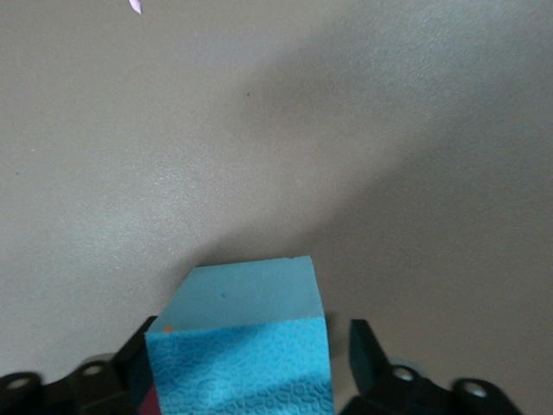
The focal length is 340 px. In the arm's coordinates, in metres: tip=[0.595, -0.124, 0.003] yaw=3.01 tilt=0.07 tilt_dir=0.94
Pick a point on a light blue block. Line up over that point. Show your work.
Light blue block: at (244, 350)
Spot straight below the gripper: (259, 328)
Offset right in the picture ≈ 0.002 m
Offset up in the picture ≈ 0.025 m, ignoring height (the point only appears below the landing spot because of the viewpoint)
Picture right, in the arm's axes = (cos(yaw), sin(yaw)) = (cos(3.01), sin(3.01)) = (-0.991, 0.131)
Picture up, in the arm's axes = (-sin(yaw), cos(yaw)) = (-0.131, -0.991)
Move = offset right × picture right + offset up × picture up = 0.002 × (-0.991, 0.131) + 0.025 × (-0.131, -0.991) = (-0.005, -0.025) m
New position = tip + move = (0.595, -0.124) + (-0.005, -0.025) = (0.590, -0.149) m
Length of the move = √((-0.005)² + (-0.025)²) = 0.025 m
Lined up before moving (within 0.02 m)? 0.025 ≥ 0.02, so no
